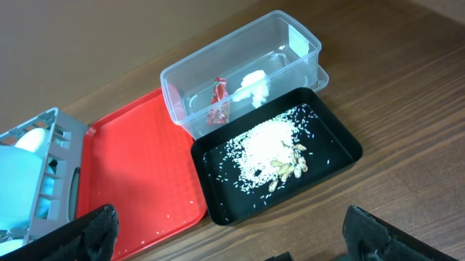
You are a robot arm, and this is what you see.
jaw tips to the small red wrapper forward along the gripper's axis: 35.4 cm
TCP to the black tray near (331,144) along tool axis: 30.3 cm
sideways alignment to the small red wrapper: left 2.4 cm
left or right from the fingertips to the black tray: right
